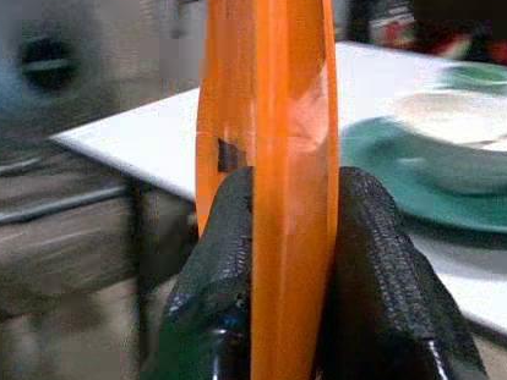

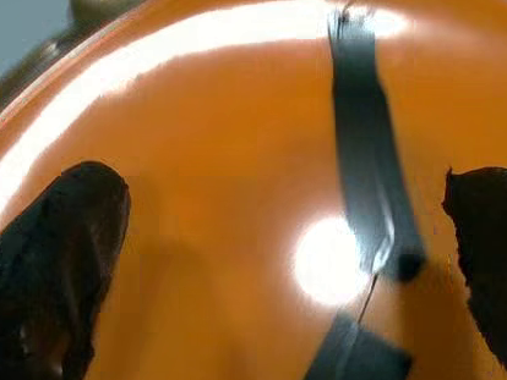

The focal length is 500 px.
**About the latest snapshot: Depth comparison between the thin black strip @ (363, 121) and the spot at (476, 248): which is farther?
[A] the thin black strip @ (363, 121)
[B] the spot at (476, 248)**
A

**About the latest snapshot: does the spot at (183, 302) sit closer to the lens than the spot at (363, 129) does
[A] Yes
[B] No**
A

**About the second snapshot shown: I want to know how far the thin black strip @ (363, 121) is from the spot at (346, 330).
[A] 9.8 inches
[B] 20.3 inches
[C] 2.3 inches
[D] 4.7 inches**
C

